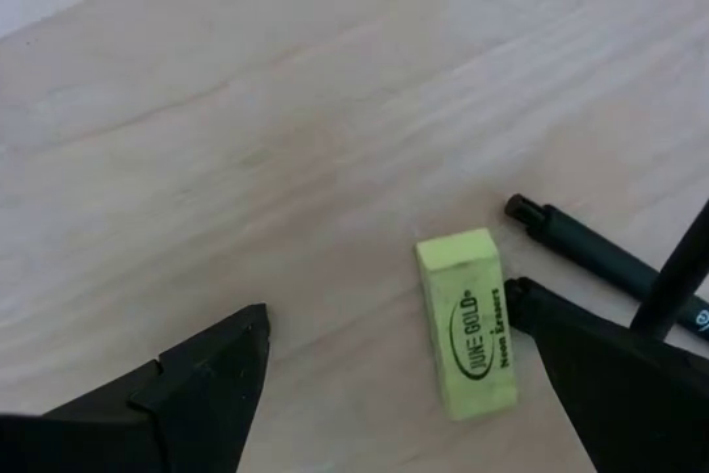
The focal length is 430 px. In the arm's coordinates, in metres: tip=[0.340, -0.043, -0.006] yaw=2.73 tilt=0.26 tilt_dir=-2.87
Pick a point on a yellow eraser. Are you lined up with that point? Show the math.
Yellow eraser: at (458, 256)
Going straight down, the gripper lands at: (394, 310)
Error right in the image ≈ 0.015 m
Error up in the image ≈ 0.015 m
Image right, in the arm's axes = (cos(yaw), sin(yaw)) = (cos(2.73), sin(2.73)) = (-0.916, 0.400)
Image up, in the arm's axes = (-sin(yaw), cos(yaw)) = (-0.400, -0.916)
Move = error right * image right + error up * image up = 0.015 * (-0.916, 0.400) + 0.015 * (-0.400, -0.916) = (-0.020, -0.008) m
Target = tip + move = (0.340, -0.043) + (-0.020, -0.008) = (0.320, -0.051) m
Distance to move = sqrt((-0.020)^2 + (-0.008)^2) = 0.022 m
Lined up (within 0.02 m)? 0.022 >= 0.02, so no
